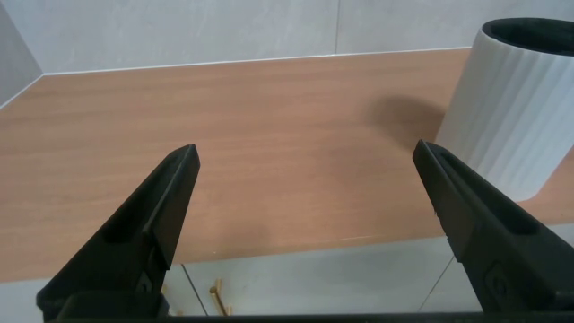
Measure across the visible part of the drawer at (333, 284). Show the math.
Real size ≈ 38.3 cm
Opposite edges: (200, 298), (441, 273)
Apparent size = sqrt((441 - 200)^2 + (298 - 273)^2) = 242 px
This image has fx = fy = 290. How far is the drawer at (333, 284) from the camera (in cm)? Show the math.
Depth = focal length * real size / apparent size = 290 * 38.3 / 242 = 45.9 cm
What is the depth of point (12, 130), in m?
0.552
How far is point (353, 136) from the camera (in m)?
0.527
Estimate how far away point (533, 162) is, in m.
0.360
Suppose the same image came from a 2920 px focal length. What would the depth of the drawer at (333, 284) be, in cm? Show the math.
Depth = focal length * real size / apparent size = 2920 * 38.3 / 242 = 462.1 cm
